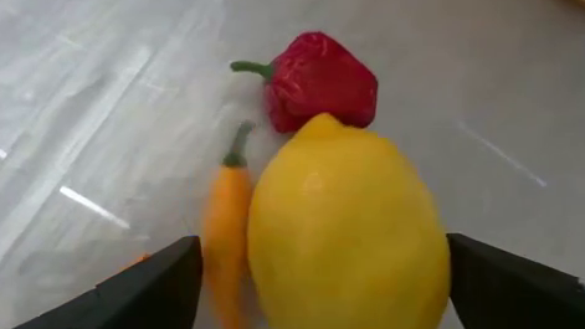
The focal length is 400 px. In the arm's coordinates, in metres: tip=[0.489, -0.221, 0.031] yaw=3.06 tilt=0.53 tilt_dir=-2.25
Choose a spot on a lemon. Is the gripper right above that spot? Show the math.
Lemon: pixel (347, 251)
Where the gripper would land: (318, 256)
Error right in the image ≈ -0.005 m, ignoring height (the point only appears right of the landing spot because of the viewpoint)
Error up in the image ≈ 0.004 m
Image right, in the arm's axes = (cos(yaw), sin(yaw)) = (cos(3.06), sin(3.06)) = (-0.997, 0.082)
Image up, in the arm's axes = (-sin(yaw), cos(yaw)) = (-0.082, -0.997)
Move = error right × image right + error up × image up = -0.005 × (-0.997, 0.082) + 0.004 × (-0.082, -0.997) = (0.005, -0.004) m
New position = tip + move = (0.489, -0.221) + (0.005, -0.004) = (0.494, -0.225) m
Length of the move = √(0.005² + (-0.004)²) = 0.006 m
Lined up (within 0.02 m)? 0.006 < 0.02, so yes
